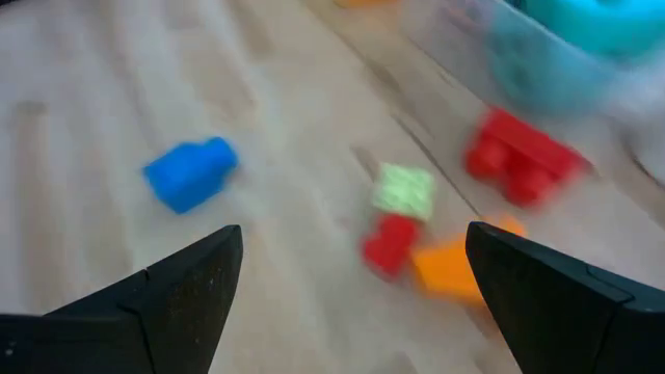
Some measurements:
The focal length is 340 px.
Prompt: In a 180-degree rotated copy of this photo, is the gripper to the left of the yellow block @ x=444, y=271?
Response: no

Prompt: If the camera pans left, will the larger red block @ x=515, y=157 drift toward the middle of the frame?
Response: no

Prompt: Scanning this photo from top to bottom, which of the larger red block @ x=515, y=157 or the yellow block @ x=444, y=271 do you reach last?
Response: the yellow block

Prompt: In the camera image, which way should you move to go from the blue block @ x=185, y=175 toward the larger red block @ x=515, y=157, right or left?
Response: right

